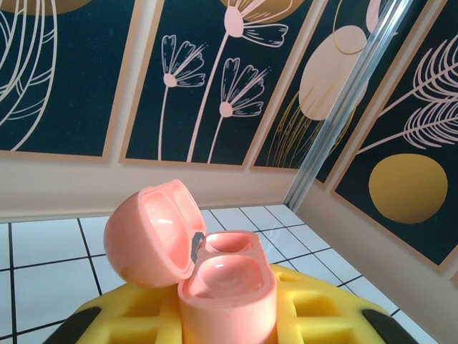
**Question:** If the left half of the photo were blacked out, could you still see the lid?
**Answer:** no

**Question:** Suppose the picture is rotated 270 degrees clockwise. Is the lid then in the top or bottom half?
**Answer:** bottom

